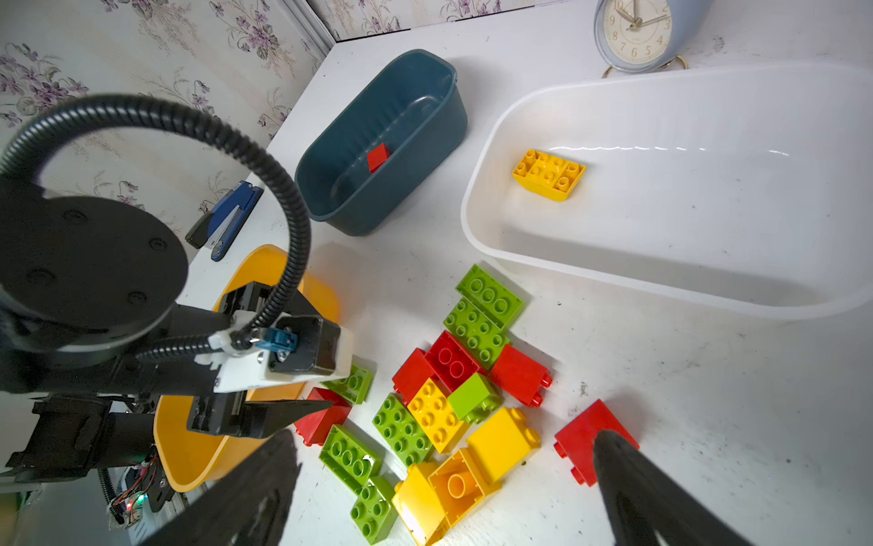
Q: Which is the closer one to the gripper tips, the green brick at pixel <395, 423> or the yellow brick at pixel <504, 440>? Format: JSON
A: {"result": "yellow brick"}
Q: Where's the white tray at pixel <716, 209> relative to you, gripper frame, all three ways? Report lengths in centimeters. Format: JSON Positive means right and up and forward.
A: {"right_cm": 21.5, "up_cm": 2.1, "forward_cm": 16.7}
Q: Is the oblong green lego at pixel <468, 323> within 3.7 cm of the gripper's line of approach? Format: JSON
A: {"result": false}
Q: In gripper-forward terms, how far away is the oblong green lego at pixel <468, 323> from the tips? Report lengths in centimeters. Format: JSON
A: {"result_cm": 17.4}
